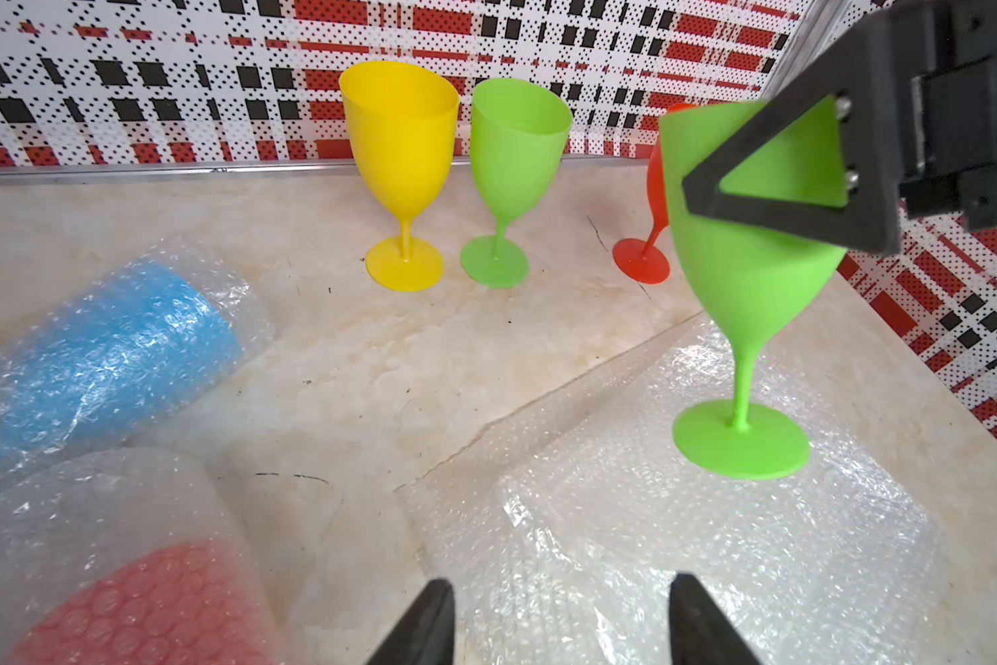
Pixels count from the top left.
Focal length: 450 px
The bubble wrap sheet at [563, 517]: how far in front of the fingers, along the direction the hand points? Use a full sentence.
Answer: Depth-wise, along the approach, the bubble wrap sheet at [563, 517] lies in front of the fingers by 18.8 cm.
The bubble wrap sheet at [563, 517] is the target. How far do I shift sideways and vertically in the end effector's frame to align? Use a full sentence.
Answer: To center the bubble wrap sheet at [563, 517] on the tool axis, the gripper moves 0.4 cm to the right and 17.7 cm down.
